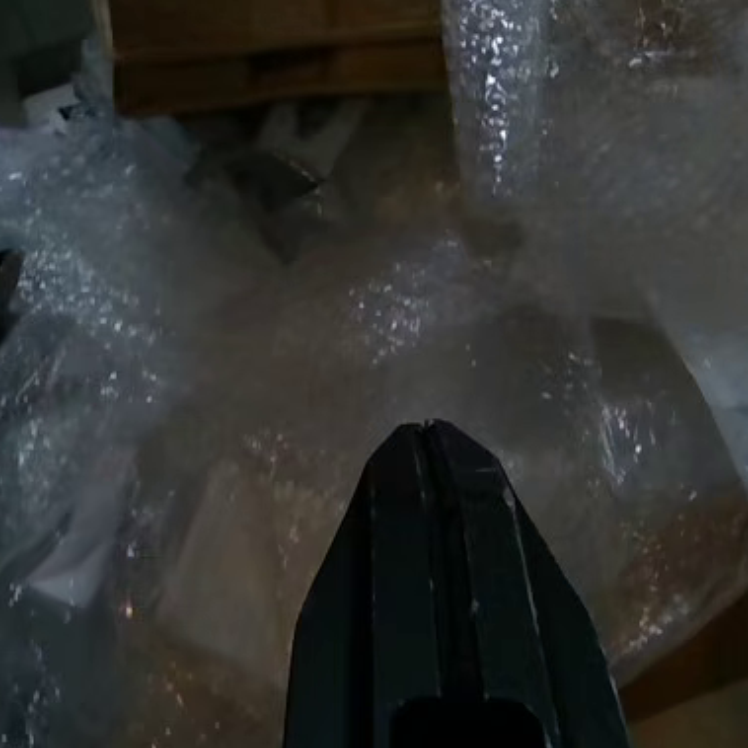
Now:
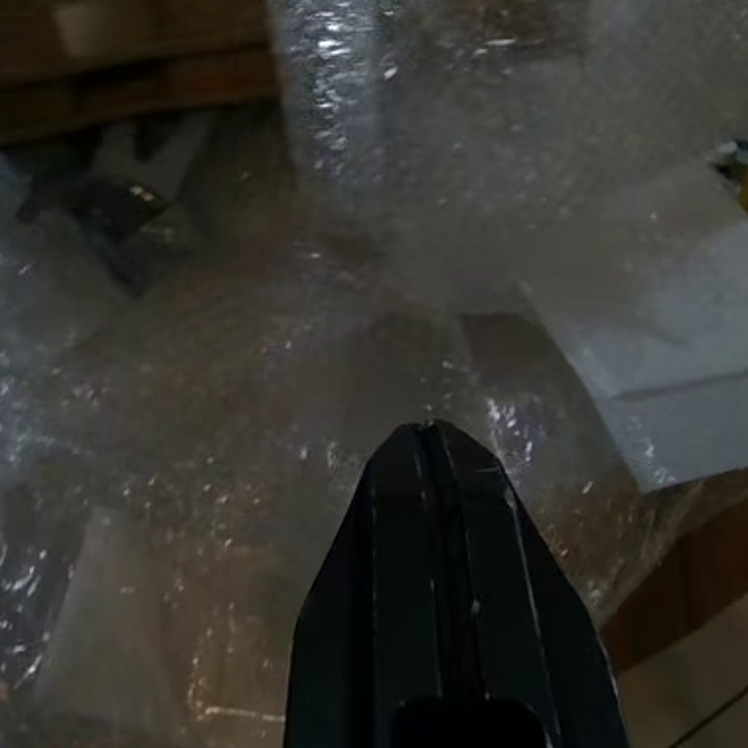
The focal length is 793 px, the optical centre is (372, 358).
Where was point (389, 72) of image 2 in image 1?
[552, 71]
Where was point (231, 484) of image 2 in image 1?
[352, 449]
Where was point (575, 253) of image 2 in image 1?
[704, 266]
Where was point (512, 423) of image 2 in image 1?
[623, 424]
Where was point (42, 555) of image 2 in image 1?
[171, 493]
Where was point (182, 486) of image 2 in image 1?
[306, 446]
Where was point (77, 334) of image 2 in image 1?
[225, 294]
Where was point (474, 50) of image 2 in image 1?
[630, 59]
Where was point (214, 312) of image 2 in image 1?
[351, 287]
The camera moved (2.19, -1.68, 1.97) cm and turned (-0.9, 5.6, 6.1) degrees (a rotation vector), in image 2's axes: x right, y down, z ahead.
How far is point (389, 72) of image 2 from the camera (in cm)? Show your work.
Match in image 1: (552, 71)
Lens distortion: small
Without the rotation = (552, 71) rotated by (0.9, -5.6, -6.1) degrees = (441, 48)
Shift in x = 441 - 389 = 52 px
Pixels from centre = 441 - 372 = 69 px
Depth = (focal length · move right - pixels from centre · move ahead) / shift = (793 · 2.19 - 69 · 1.97) / 52 = (1736.67 - 135.93) / 52 = 1600.74 / 52 = 30.8 cm
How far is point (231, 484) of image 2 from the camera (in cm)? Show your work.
Match in image 1: (352, 449)
Lens distortion: small
Without the rotation = (352, 449) rotated by (0.9, -5.6, -6.1) degrees = (283, 443)
Shift in x = 283 - 231 = 52 px
Pixels from centre = 283 - 372 = -89 px
Depth = (focal length · move right - pixels from centre · move ahead) / shift = (793 · 2.19 - (-89) · 1.97) / 52 = (1736.67 - (-175.33)) / 52 = 1912 / 52 = 36.8 cm
